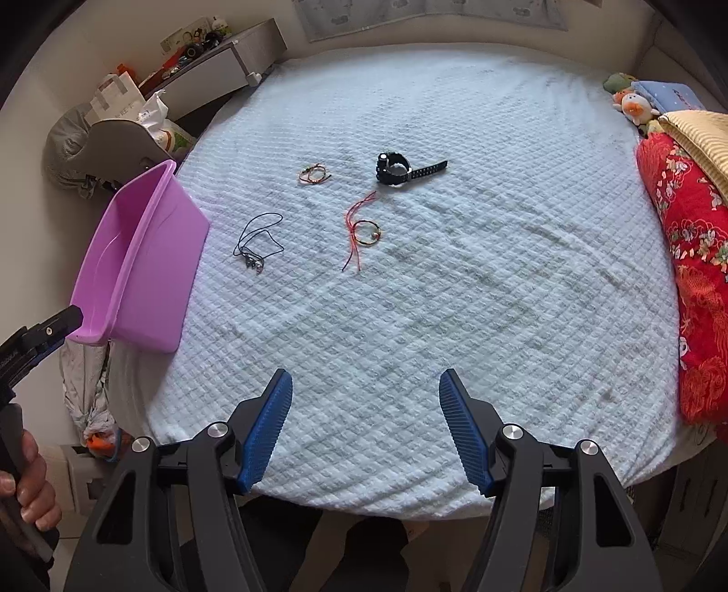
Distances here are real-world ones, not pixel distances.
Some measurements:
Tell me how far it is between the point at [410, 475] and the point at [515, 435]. 292 millimeters
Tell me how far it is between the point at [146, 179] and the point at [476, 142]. 697 millimeters
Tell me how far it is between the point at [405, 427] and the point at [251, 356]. 251 millimeters
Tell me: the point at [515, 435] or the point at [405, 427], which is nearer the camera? the point at [515, 435]
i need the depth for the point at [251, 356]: 407 millimeters
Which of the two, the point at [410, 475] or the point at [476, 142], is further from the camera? the point at [476, 142]
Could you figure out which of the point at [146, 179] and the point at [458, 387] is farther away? the point at [146, 179]
